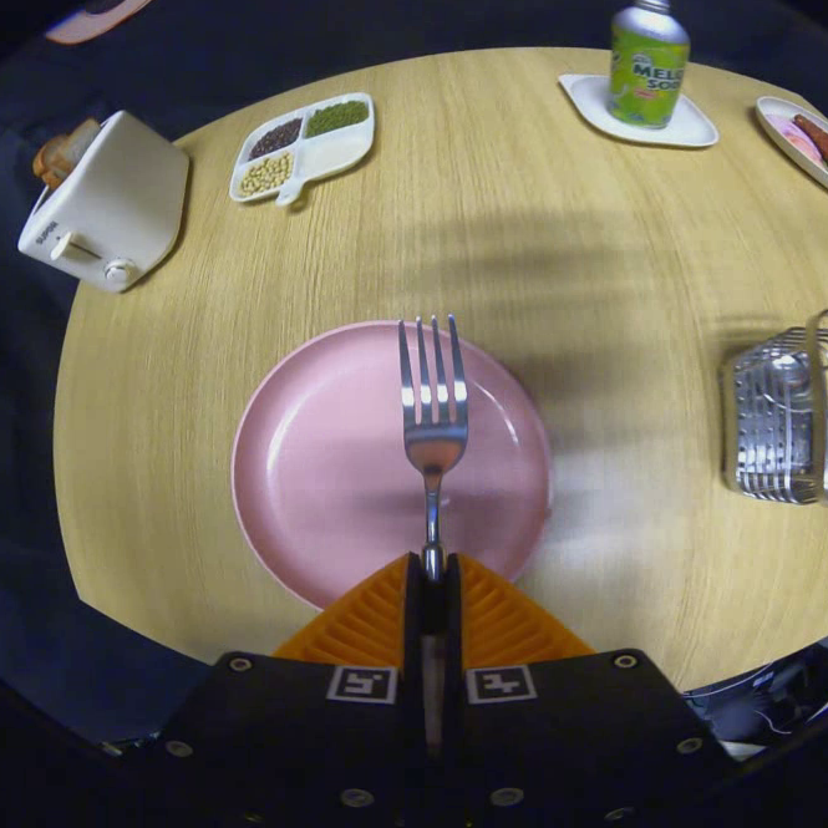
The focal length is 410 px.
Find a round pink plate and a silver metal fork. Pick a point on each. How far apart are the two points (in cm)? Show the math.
Round pink plate: pixel (325, 468), depth ≈ 26.2 cm
Silver metal fork: pixel (433, 412), depth ≈ 17.5 cm
Offset in the image plane ≈ 8.6 cm
Depth offset = 26.2 - 17.5 = 8.7 cm
Straight-line distance = √(offset in the image plane² + depth offset²) = √(8.6² + 8.7²) = 12.2 cm
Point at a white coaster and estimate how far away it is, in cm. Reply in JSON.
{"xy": [686, 132], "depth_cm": 24.1}
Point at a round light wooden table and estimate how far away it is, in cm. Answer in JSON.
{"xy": [501, 217], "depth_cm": 27.2}
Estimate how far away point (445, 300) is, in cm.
27.2
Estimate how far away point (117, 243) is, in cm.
27.8
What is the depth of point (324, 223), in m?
0.307
